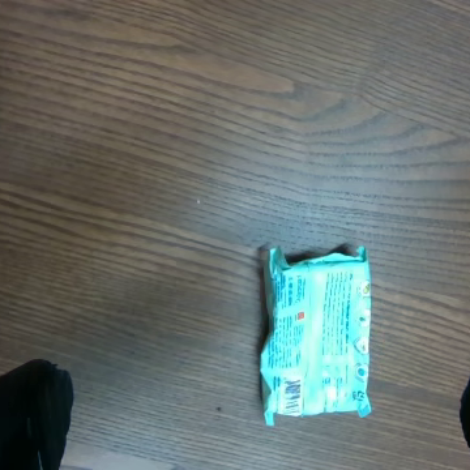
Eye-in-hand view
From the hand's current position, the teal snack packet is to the right.
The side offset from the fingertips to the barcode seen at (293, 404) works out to 2.2 cm to the right.
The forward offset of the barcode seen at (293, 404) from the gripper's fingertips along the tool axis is 14.1 cm.
